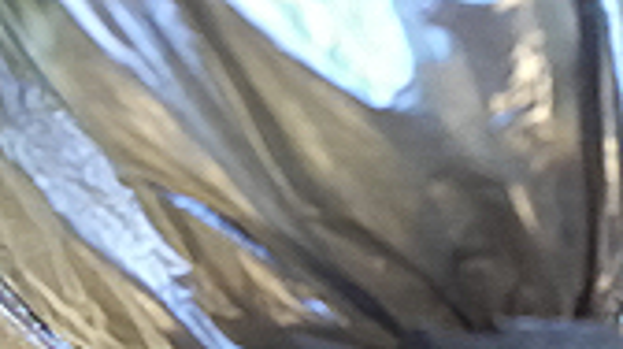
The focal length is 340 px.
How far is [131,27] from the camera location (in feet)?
0.683

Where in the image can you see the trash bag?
[350,176]
